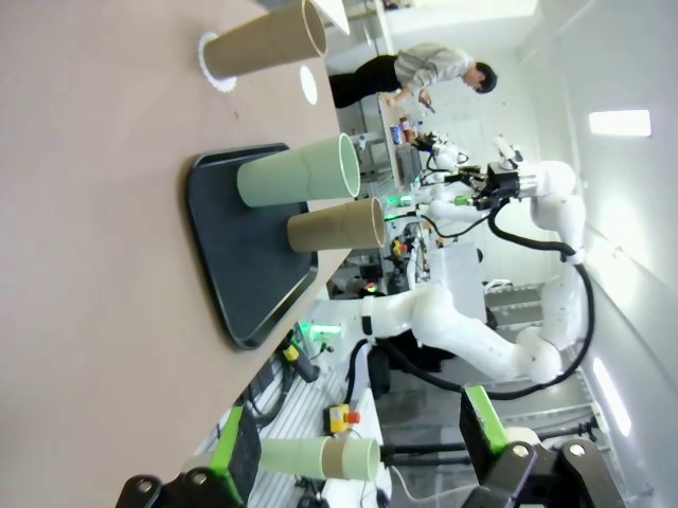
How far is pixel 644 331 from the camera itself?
7.780 ft

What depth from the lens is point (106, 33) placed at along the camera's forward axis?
11.58 inches

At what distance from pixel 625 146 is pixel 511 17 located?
5.888ft

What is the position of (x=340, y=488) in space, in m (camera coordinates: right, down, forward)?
(0.005, 0.648, 0.969)

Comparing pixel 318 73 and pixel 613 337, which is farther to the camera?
pixel 613 337

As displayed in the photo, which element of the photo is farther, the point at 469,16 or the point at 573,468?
the point at 469,16

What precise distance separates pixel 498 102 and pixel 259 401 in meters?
4.846

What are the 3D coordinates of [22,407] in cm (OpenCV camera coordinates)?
(-22.9, 10.6, 19.6)

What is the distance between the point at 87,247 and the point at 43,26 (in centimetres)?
21.0

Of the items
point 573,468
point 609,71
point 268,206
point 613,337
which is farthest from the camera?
point 613,337

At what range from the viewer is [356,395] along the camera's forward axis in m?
1.270

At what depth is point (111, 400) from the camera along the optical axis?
0.282 metres

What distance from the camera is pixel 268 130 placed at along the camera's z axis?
25.38 inches

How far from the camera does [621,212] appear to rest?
104.51 inches

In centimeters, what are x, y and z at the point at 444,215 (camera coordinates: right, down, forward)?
(66.0, -28.7, 234.1)

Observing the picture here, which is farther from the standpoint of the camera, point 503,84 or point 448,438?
point 503,84

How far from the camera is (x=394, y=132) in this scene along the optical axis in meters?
2.228

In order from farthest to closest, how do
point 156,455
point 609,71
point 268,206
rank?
point 609,71 > point 268,206 > point 156,455

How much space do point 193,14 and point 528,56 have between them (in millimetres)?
4879

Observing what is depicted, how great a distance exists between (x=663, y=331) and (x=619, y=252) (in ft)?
2.929

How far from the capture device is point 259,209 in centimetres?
57.9

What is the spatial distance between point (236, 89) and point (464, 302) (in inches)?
84.69

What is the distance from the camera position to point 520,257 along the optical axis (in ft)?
15.654
